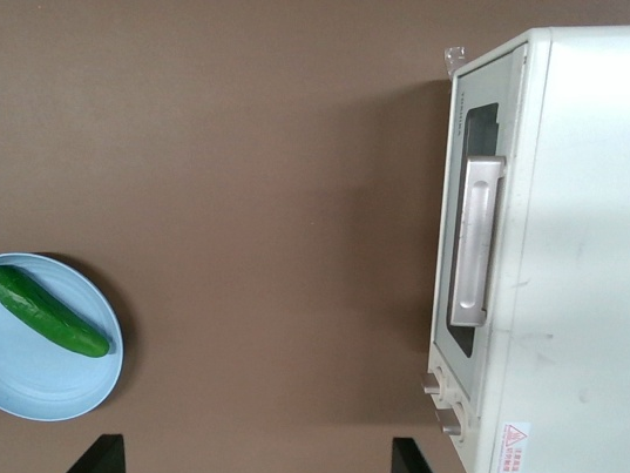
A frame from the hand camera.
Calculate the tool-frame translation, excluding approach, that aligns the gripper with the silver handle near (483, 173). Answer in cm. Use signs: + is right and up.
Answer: [14.8, 11.0]
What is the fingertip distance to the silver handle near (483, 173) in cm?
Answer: 26.8
